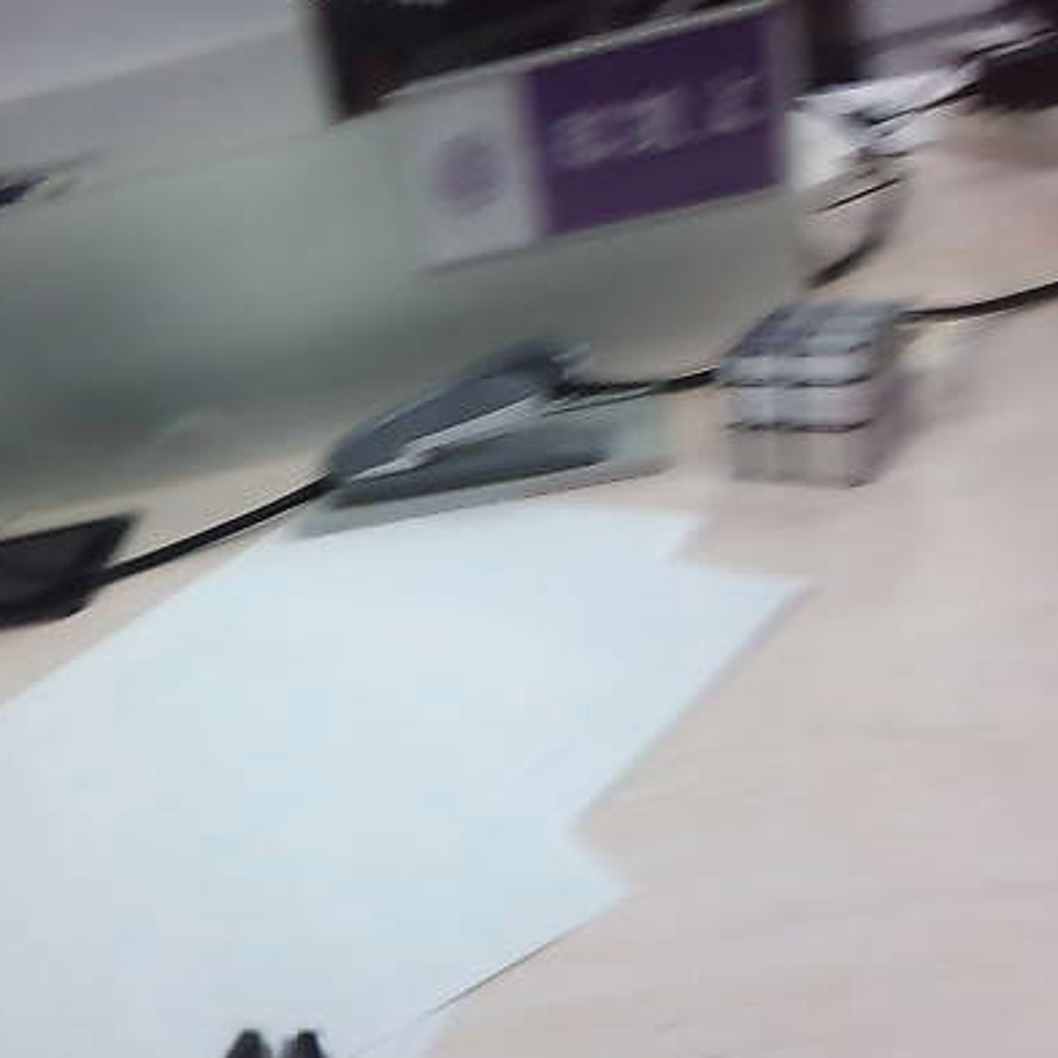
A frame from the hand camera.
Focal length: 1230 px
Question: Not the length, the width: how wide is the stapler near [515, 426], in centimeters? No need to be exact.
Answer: I'd say 6 centimeters.

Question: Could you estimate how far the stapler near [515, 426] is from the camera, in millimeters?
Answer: Roughly 583 millimeters from the viewpoint.

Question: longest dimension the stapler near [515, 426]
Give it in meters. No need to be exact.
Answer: I make the stapler near [515, 426] about 0.16 meters.

